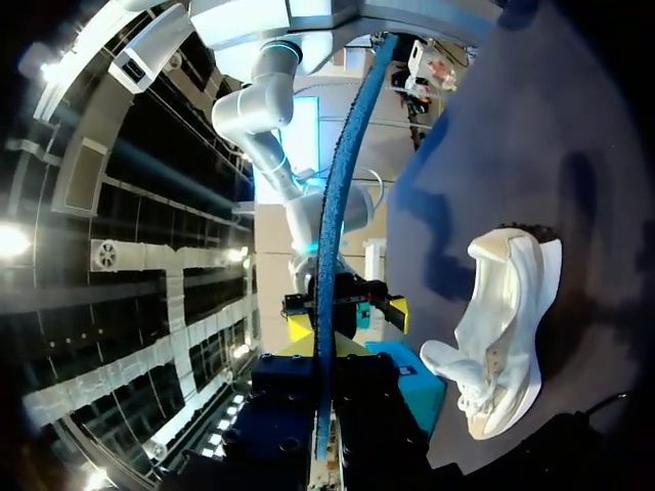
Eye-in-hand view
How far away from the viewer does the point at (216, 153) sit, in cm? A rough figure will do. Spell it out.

four hundred seventy-nine centimetres

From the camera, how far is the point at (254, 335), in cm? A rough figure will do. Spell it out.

six hundred fifty-two centimetres

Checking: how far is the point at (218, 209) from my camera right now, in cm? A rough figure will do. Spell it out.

five hundred twenty-nine centimetres

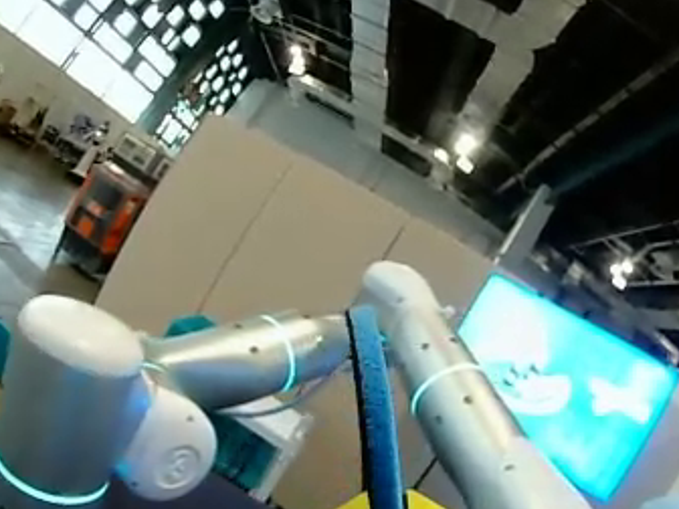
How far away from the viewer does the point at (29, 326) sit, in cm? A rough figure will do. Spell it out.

twenty centimetres

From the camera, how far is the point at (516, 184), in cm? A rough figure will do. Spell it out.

six hundred seventy-eight centimetres

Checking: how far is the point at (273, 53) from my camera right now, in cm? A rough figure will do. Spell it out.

seven hundred eighty-seven centimetres

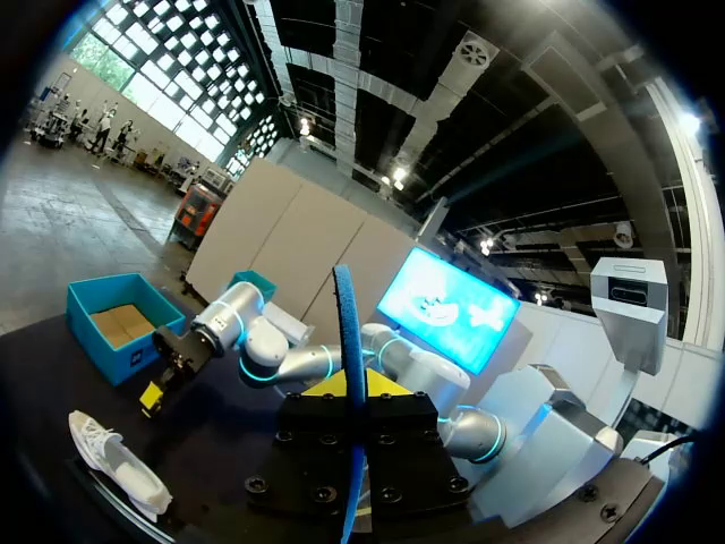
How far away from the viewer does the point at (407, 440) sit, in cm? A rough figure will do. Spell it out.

seven centimetres

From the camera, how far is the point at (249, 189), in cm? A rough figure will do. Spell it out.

two hundred thirty-four centimetres

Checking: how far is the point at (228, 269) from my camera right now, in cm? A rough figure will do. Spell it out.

two hundred thirty-two centimetres

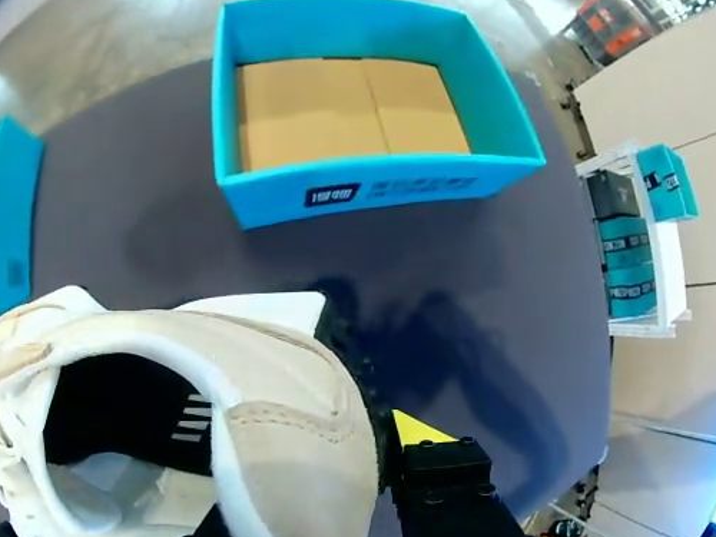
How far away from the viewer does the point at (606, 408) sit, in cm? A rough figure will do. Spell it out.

forty-eight centimetres

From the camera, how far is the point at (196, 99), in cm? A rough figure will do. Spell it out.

thirty-seven centimetres

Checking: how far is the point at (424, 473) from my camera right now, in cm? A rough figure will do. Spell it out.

seven centimetres

